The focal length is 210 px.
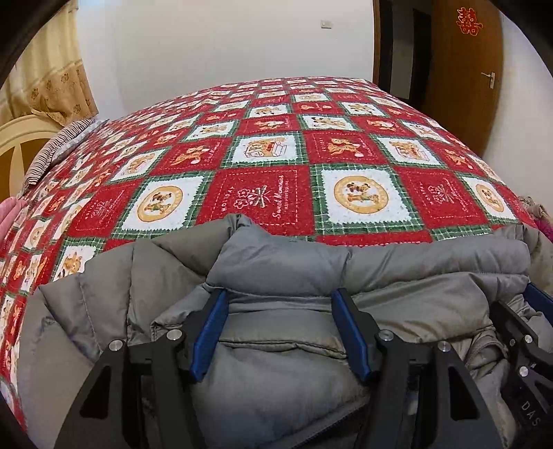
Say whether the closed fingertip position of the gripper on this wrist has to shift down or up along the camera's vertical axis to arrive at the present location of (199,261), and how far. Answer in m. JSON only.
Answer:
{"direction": "up", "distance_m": 0.021}

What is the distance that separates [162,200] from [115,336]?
141 mm

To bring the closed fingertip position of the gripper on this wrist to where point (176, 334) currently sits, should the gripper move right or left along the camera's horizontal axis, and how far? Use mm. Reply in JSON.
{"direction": "left", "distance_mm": 39}

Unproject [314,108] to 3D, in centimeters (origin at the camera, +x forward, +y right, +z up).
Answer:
(35.7, 6.9, 25.4)

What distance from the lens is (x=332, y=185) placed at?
0.595 feet

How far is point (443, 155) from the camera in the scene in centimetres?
22.2

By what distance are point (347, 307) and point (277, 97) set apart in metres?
0.52

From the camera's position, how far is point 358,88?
0.51m

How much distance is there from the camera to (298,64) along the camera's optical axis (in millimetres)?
1332

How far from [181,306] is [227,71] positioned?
6.416ft

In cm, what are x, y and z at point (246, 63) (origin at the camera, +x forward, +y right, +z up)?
(130.8, -26.6, 145.5)

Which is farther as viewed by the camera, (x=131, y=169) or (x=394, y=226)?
(x=131, y=169)

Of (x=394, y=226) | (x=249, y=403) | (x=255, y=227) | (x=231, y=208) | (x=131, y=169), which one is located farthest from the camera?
(x=131, y=169)

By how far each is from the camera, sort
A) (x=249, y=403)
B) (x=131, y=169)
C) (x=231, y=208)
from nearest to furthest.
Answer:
1. (x=249, y=403)
2. (x=231, y=208)
3. (x=131, y=169)

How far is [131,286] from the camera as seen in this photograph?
0.318ft

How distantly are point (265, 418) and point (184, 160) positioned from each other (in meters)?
0.26

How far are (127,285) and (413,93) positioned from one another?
4.15 metres

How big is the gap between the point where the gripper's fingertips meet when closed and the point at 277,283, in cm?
2.6

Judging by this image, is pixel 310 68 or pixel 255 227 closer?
pixel 255 227

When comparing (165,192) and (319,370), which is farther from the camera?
(165,192)

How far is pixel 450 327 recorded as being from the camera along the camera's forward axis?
74 mm

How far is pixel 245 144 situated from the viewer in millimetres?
248

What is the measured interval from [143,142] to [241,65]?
5.247 ft

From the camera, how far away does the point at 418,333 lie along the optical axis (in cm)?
8.0

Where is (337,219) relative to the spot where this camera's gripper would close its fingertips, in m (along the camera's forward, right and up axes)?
(0.024, 0.044, 0.049)

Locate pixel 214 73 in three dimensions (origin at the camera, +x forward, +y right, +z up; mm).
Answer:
(1351, -552, 1412)

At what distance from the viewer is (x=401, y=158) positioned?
0.21m
